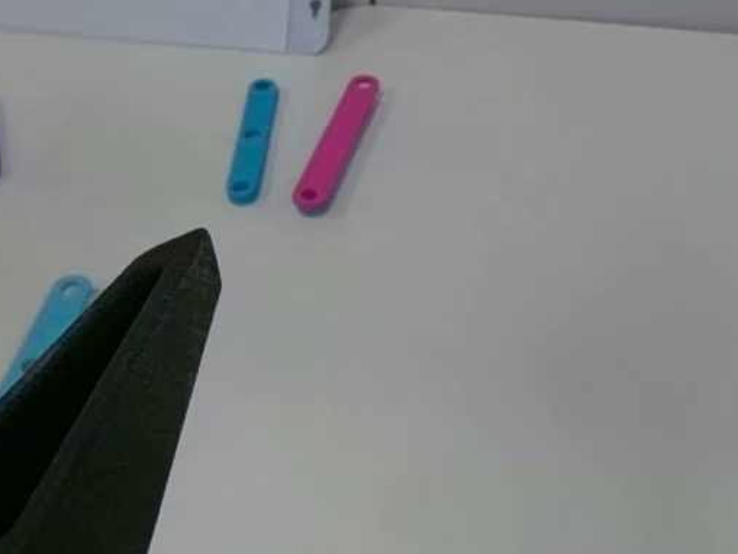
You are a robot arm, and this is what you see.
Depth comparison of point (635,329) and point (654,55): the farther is point (654,55).
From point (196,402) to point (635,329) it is 0.22 m.
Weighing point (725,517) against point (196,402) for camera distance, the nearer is point (725,517).
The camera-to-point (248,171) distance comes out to 0.58 m.
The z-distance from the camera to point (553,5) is 0.69 m.
